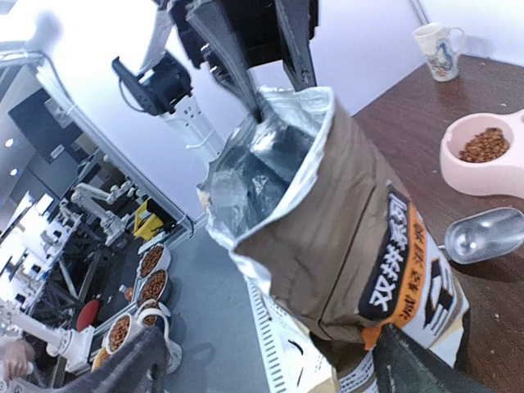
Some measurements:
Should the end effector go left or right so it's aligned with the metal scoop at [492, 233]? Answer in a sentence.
To reach the metal scoop at [492, 233], the hand has to go right.
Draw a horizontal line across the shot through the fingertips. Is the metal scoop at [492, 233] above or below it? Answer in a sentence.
In the shot, the metal scoop at [492, 233] is above the fingertips.
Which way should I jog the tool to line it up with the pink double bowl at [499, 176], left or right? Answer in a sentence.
The lateral correction needed for the pink double bowl at [499, 176] is to the right.
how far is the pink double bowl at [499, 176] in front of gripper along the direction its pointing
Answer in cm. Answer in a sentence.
The forward offset of the pink double bowl at [499, 176] from the gripper's fingertips along the gripper's axis is 22.8 cm.
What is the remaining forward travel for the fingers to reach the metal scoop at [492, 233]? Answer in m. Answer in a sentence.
Looking down the gripper's axis, the fingertips are behind the metal scoop at [492, 233] by 0.158 m.
